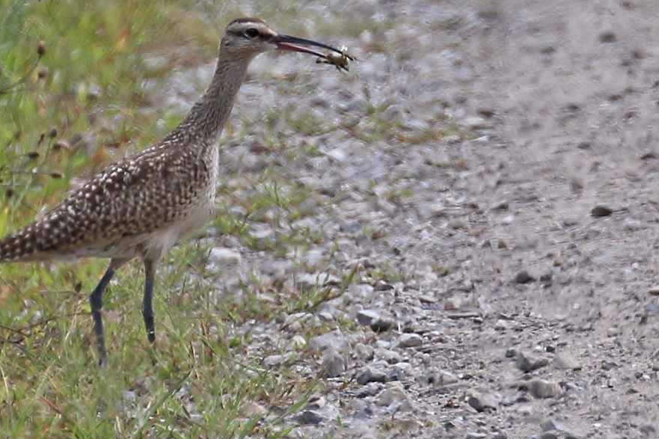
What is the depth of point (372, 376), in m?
10.258
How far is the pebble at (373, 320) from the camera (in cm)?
1107.0
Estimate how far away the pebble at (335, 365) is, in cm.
1039.8
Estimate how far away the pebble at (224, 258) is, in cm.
1214.1
